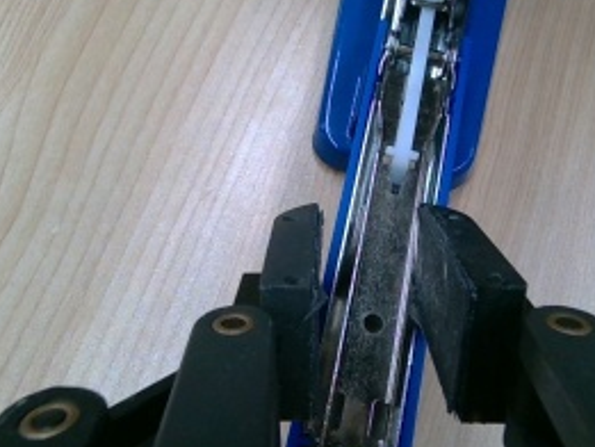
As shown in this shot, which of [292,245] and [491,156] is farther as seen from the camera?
[491,156]

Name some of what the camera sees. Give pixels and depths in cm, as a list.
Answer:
- white pusher rod [418, 74]: 12.8 cm

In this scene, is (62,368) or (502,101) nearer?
(62,368)

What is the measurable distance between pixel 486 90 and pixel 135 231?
0.114 m

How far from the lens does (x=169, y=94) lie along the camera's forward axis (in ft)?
0.537

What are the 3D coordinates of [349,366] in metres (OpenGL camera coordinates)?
(0.010, -0.026, -0.089)

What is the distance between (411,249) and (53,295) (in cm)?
10.4

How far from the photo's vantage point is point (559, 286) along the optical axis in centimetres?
14.2

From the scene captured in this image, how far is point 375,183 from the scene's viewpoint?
4.08 inches

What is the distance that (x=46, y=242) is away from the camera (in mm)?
148

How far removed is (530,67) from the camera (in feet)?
0.546

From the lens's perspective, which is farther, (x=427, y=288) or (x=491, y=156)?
(x=491, y=156)

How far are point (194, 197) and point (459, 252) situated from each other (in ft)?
0.308

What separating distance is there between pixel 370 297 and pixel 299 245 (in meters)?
0.018

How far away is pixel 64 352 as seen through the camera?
0.451 feet

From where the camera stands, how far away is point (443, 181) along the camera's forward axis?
0.110 m

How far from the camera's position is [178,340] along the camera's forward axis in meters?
0.138

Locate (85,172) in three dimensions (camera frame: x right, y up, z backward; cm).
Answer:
(-6.5, 1.6, -15.5)
